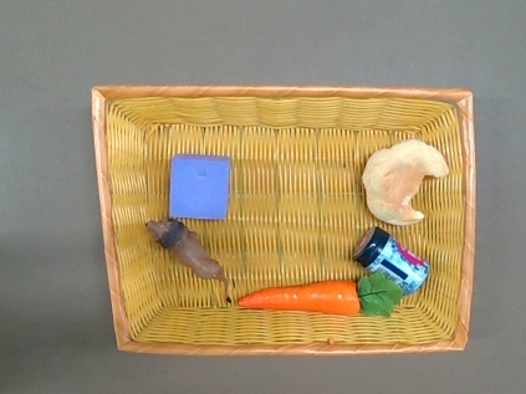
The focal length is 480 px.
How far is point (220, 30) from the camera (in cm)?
53.3
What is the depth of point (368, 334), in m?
0.55
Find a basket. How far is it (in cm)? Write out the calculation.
Position in the image: (300, 143)
Endpoints: (102, 220), (474, 220)
Apparent size = 474 − 102 = 372 px
Physical size ≈ 39.2 cm
Distance from the camera = focal length × physical size / apparent size = 480 × 39.2 / 372 = 50.6 cm
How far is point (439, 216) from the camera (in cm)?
54.0
